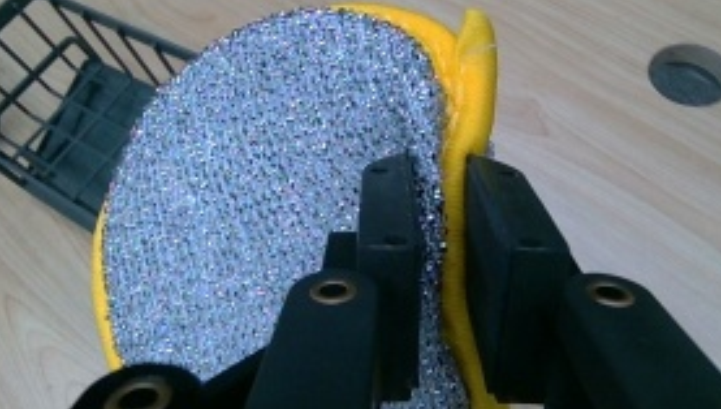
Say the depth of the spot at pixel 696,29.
35.2 centimeters.

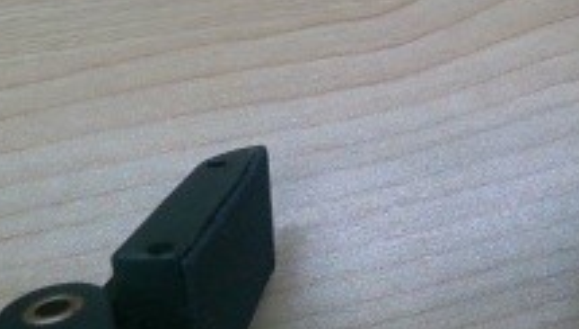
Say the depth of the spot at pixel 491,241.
10.7 centimeters.

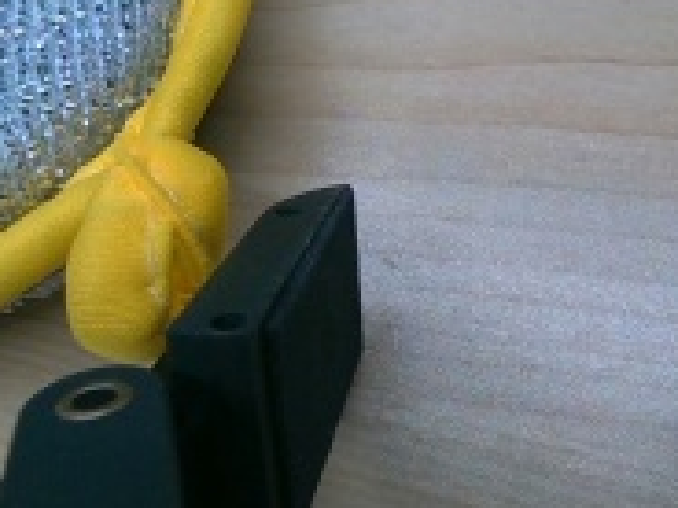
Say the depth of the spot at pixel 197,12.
11.1 centimeters.

